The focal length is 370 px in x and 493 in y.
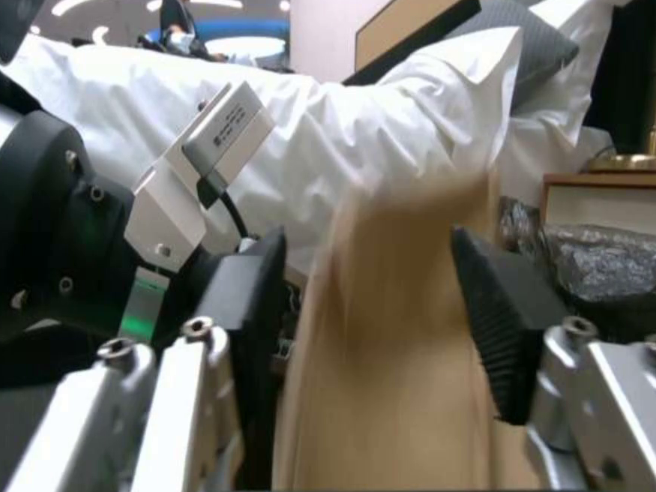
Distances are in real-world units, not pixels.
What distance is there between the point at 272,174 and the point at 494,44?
1.285ft

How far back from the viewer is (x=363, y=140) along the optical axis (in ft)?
1.79

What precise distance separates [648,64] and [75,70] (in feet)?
3.53

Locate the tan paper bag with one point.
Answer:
(390, 355)

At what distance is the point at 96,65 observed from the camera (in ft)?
1.52

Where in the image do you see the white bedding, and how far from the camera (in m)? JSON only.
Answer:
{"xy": [316, 130], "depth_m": 0.523}

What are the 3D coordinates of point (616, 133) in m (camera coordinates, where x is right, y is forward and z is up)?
(0.677, 0.827, 0.197)

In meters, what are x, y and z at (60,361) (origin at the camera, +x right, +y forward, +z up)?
(-0.368, 0.506, -0.120)

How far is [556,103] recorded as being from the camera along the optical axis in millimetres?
746

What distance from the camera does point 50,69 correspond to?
447 mm

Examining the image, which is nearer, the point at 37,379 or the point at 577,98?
the point at 37,379

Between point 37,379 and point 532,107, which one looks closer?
point 37,379

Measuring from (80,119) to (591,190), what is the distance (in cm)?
79.9

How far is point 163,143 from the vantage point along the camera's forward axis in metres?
0.48

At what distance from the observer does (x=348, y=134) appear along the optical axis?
54.0 cm

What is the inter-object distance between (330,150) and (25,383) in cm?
48.5

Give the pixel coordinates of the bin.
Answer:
(624, 273)

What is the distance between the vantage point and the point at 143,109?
0.47 m

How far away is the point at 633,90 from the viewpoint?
0.80 m
